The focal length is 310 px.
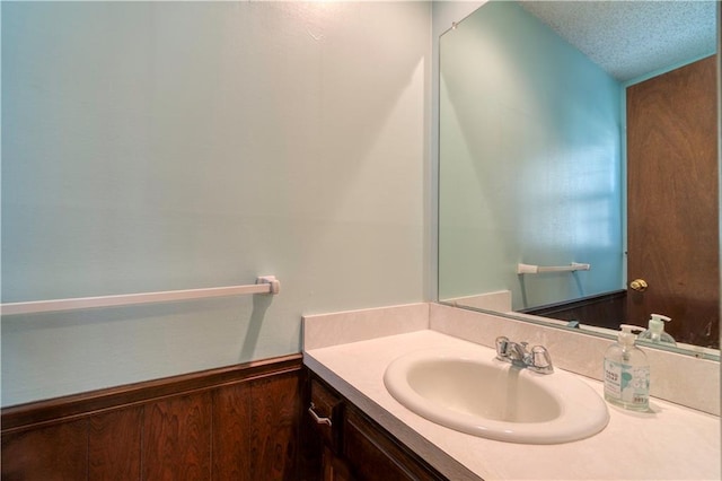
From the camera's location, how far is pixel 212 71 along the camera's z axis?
2.91 ft

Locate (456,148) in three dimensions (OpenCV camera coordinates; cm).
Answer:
(41, -39, 133)

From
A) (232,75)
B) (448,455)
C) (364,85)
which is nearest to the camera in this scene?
(448,455)

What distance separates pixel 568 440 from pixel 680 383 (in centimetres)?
38

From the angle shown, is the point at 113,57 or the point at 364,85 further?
the point at 364,85

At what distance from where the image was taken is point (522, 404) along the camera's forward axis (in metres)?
0.84

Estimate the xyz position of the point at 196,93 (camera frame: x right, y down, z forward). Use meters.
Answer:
(-0.45, -0.41, 0.87)

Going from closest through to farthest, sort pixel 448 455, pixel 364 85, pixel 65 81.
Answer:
pixel 448 455 → pixel 65 81 → pixel 364 85

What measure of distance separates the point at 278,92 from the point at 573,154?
1020 mm

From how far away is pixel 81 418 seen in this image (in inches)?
29.0

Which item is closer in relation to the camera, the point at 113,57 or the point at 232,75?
the point at 113,57

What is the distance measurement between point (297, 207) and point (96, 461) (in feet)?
2.65

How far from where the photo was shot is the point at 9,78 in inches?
26.5

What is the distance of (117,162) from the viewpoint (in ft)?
2.54

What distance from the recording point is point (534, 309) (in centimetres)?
106

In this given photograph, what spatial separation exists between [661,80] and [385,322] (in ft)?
3.61

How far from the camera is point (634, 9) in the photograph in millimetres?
938

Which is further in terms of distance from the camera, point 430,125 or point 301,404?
point 430,125

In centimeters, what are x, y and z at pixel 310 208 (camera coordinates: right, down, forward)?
(-17, -11, 104)

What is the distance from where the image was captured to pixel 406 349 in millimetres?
1063

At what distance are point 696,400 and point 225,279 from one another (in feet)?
3.82

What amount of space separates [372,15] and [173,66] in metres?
0.75

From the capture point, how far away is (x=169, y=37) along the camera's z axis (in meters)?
0.83
